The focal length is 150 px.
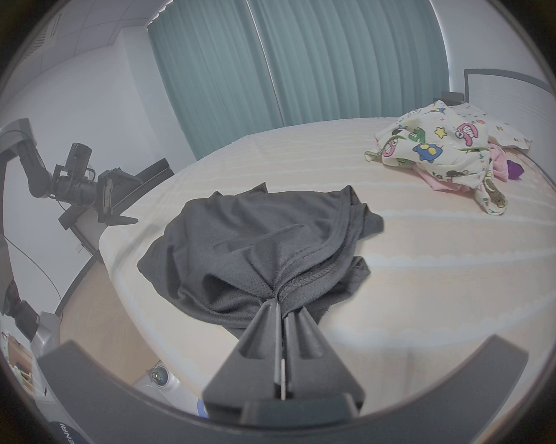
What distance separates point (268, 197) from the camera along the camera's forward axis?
0.223 m

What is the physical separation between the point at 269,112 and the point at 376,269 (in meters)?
1.814

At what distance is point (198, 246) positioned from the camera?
166mm

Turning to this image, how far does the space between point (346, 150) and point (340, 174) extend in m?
0.167

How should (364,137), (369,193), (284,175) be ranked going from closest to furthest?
(369,193)
(284,175)
(364,137)

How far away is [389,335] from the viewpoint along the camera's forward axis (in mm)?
84

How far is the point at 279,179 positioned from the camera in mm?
339

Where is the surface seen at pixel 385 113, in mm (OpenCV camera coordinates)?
(987, -994, 1033)

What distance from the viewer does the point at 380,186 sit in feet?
0.741

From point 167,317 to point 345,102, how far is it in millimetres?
1735

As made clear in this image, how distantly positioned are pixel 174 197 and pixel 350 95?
1.586 m

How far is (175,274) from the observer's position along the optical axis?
15.2cm

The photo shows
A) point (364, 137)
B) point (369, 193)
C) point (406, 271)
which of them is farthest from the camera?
point (364, 137)

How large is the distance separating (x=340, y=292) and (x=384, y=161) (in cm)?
28.2

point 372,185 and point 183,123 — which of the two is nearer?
point 372,185

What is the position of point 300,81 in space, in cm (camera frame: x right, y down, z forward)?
(21.1, -132.9, 111.9)

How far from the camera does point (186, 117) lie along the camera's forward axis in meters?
1.769

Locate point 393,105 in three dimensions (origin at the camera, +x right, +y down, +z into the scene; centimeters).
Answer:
(104.1, -105.0, 95.2)

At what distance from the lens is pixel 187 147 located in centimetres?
209.4

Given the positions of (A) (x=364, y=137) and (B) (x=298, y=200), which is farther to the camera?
(A) (x=364, y=137)

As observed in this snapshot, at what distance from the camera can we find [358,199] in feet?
0.624

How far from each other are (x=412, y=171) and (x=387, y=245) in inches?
8.55

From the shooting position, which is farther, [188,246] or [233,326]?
[188,246]
